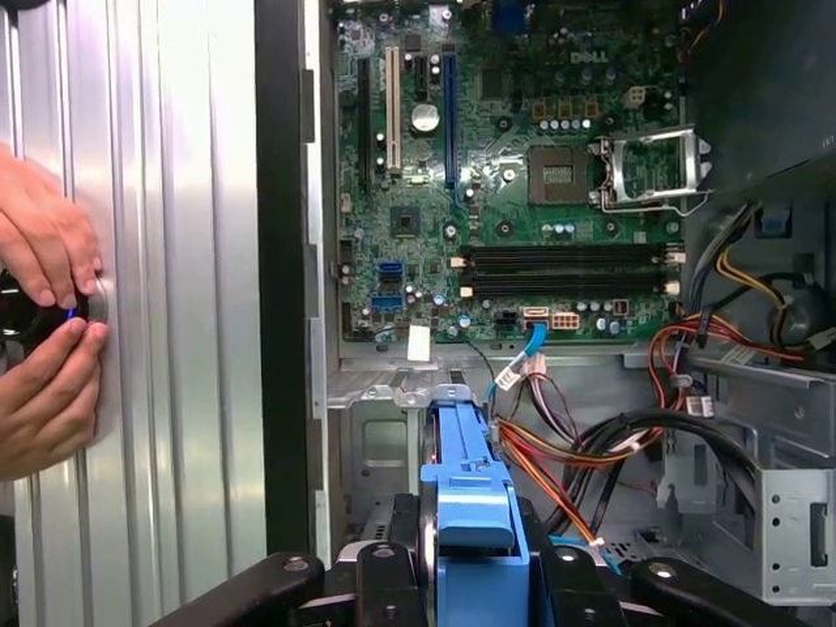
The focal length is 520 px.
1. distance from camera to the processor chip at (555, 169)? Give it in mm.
366
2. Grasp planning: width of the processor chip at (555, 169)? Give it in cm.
3.9
